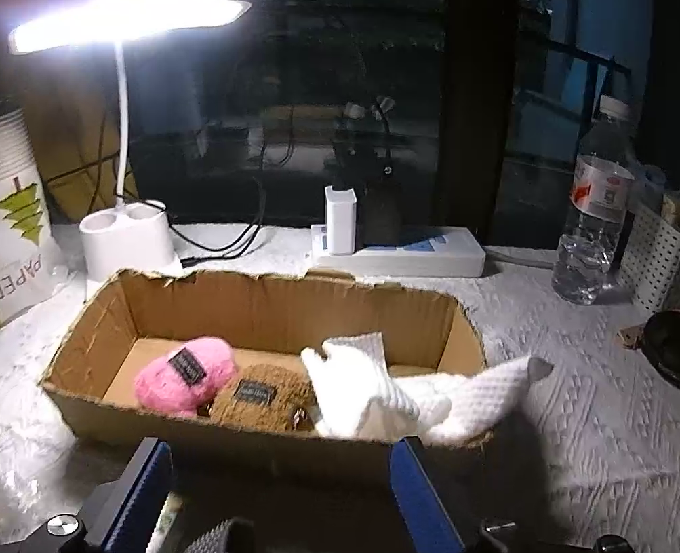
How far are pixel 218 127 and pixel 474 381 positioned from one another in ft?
1.48

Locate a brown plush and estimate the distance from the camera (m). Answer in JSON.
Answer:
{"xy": [264, 405], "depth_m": 0.242}

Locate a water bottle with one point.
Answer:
(596, 208)

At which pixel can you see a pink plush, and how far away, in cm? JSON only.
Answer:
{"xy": [186, 374], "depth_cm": 25.4}

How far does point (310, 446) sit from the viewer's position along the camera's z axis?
0.616ft

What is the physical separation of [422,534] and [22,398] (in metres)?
0.33

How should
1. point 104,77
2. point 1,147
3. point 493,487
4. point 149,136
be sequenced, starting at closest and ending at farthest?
point 493,487 → point 1,147 → point 104,77 → point 149,136

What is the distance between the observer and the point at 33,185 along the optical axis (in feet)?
1.04

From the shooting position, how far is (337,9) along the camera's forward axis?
45.2 centimetres

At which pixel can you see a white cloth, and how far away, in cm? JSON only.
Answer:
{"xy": [375, 395], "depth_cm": 19.3}

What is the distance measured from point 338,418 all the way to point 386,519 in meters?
0.07

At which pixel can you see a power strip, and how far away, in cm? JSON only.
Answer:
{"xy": [403, 252], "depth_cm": 42.9}

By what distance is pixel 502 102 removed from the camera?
0.47 metres

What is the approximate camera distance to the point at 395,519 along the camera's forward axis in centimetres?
21.2

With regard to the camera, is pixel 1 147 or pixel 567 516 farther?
pixel 1 147

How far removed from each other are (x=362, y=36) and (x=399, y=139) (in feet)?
0.48

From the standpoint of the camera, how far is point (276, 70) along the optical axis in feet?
1.58

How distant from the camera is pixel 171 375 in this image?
25.0 centimetres

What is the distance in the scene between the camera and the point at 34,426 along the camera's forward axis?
0.767ft

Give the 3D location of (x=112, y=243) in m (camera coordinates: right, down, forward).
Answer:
(-0.219, -0.038, 0.362)

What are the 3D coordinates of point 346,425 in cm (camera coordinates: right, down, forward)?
(0.4, 7.9, 21.4)

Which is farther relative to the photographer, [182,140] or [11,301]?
[182,140]
